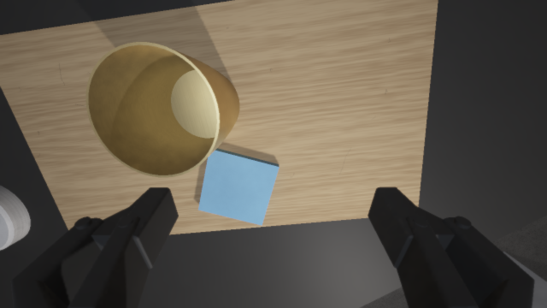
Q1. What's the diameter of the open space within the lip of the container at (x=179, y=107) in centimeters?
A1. 7.8

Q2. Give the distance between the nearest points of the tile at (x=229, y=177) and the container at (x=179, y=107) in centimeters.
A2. 1.0

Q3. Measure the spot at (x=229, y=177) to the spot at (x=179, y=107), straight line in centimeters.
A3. 9.0

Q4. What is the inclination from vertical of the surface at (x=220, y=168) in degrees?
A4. 90

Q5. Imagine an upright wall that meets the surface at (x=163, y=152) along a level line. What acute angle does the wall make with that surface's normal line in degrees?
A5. 88

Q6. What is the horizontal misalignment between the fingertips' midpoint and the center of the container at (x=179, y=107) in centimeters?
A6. 8.2

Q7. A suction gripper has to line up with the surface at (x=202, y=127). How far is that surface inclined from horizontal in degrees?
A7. 0

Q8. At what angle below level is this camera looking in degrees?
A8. 73

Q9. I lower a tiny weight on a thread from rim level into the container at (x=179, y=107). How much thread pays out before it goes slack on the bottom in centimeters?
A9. 9.2

